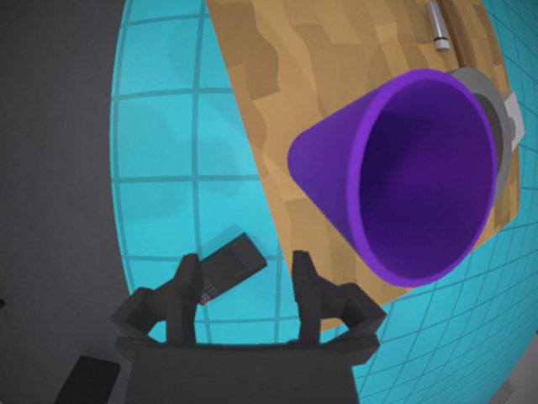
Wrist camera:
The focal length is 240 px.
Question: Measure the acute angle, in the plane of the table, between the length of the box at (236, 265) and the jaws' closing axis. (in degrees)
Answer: 31

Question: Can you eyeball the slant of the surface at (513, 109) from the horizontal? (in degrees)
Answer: 0

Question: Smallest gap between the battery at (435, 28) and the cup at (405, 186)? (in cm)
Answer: 13.4

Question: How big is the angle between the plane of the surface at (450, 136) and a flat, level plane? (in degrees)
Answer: 85

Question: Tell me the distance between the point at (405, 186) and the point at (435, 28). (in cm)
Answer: 17.3

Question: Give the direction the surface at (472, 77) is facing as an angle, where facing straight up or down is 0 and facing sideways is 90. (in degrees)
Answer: 0

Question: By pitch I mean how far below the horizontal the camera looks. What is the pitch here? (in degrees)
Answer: 75

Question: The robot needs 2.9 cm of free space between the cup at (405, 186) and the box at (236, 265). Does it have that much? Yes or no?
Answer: yes

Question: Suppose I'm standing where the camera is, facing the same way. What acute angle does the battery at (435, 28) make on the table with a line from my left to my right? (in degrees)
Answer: 85

